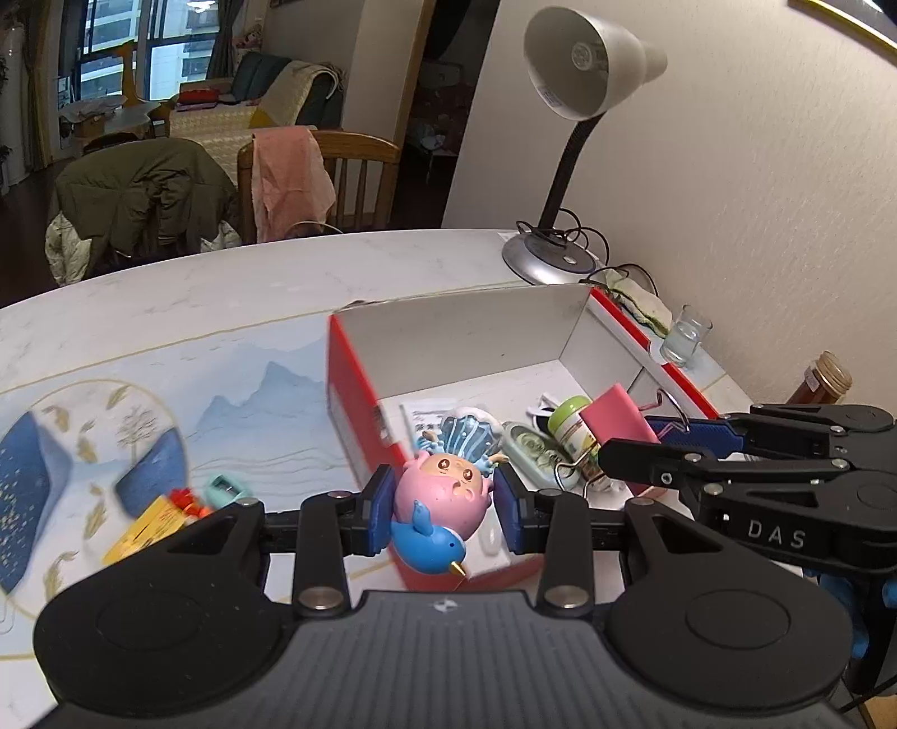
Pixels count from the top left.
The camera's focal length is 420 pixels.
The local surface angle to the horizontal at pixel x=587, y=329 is 89°.
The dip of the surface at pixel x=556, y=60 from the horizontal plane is 78°.
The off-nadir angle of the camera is 49°.
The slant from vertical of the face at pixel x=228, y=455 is 90°.
